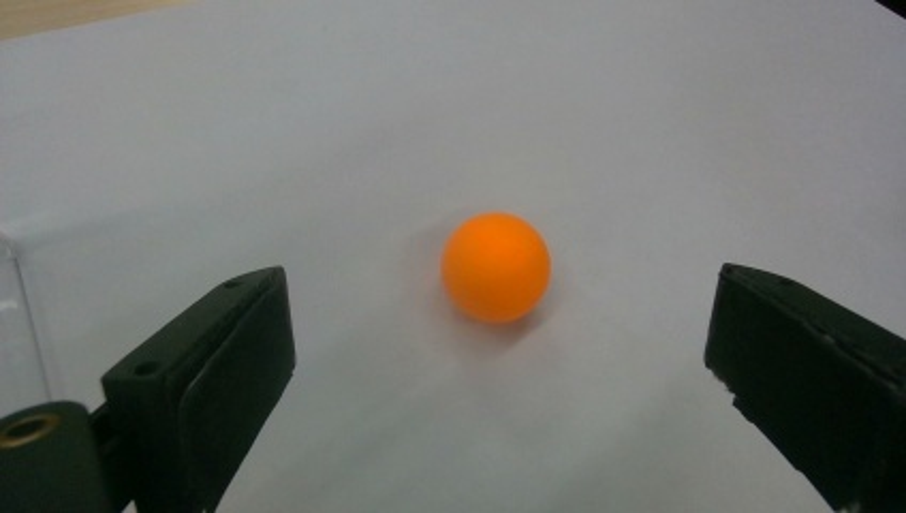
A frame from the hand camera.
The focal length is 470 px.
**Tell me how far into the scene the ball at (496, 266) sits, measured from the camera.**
Around 6.1 inches.

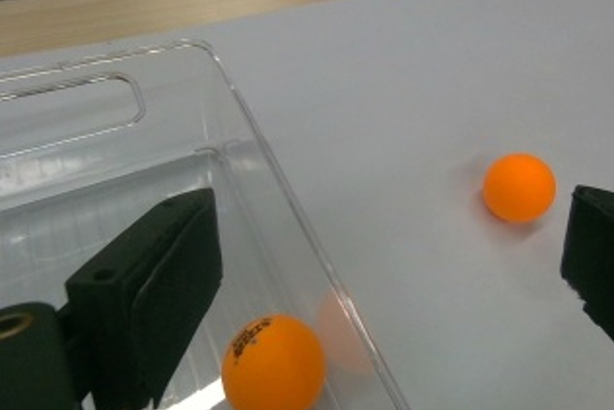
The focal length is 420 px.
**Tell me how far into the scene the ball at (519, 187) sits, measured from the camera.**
Around 9.1 inches.

